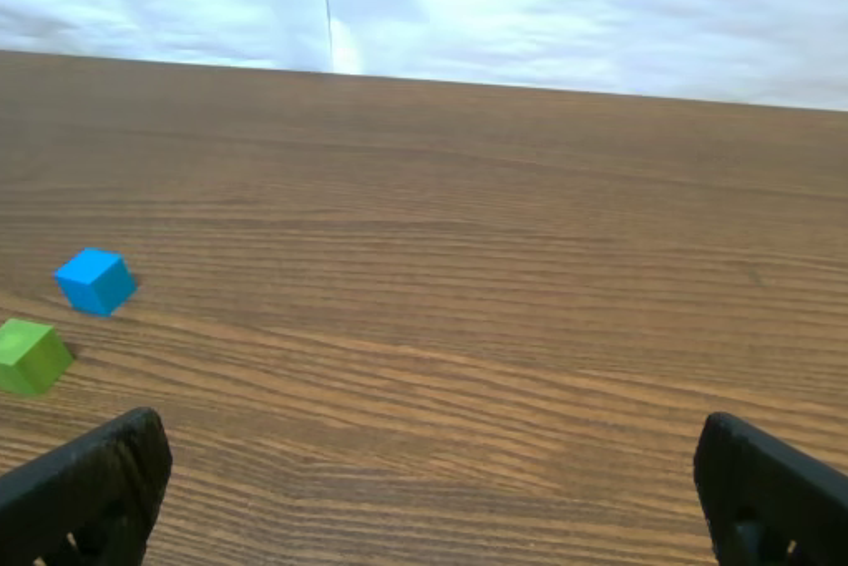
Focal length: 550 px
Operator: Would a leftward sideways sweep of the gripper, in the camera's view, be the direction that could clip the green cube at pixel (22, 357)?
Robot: yes
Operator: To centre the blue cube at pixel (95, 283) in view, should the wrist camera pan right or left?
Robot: left
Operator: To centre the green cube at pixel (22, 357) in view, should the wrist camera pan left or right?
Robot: left
